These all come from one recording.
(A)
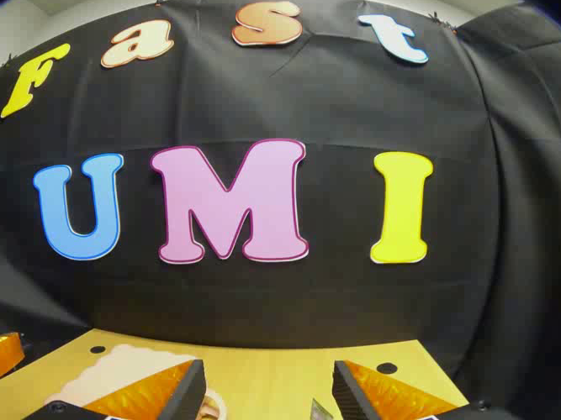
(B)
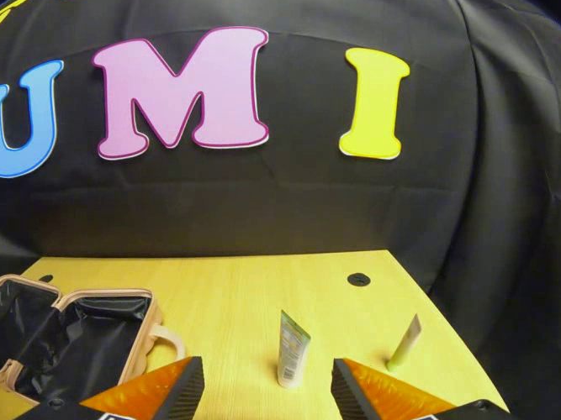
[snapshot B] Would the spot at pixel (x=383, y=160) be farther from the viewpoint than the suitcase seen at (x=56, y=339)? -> yes
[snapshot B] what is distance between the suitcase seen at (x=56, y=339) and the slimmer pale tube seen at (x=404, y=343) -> 23.5 inches
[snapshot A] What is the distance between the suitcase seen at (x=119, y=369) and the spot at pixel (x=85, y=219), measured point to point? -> 16.9 inches
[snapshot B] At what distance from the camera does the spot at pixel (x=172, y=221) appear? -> 23.5 inches
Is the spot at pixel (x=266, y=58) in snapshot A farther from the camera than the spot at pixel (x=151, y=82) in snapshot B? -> yes
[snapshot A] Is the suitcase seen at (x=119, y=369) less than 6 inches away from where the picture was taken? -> no
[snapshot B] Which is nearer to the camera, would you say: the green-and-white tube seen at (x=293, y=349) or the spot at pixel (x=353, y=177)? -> the green-and-white tube seen at (x=293, y=349)
